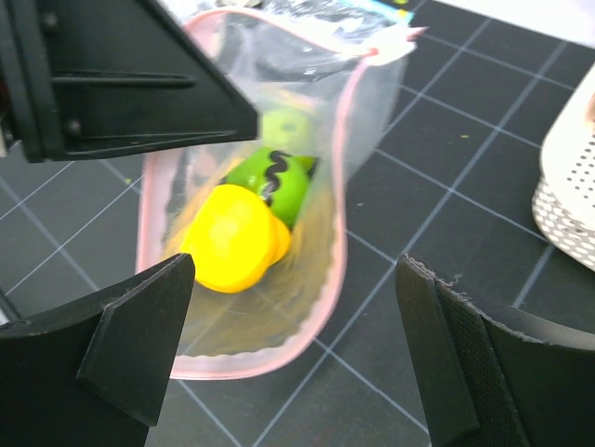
Input: how far left-right is the white basket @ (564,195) relative to the hand
1: 0.211 meters left 2: 0.211 meters right
Output: 2
Input: Would the gripper still be short of the white basket after advancing 0.3 meters in the direction it points?
1: No 2: Yes
Output: 1
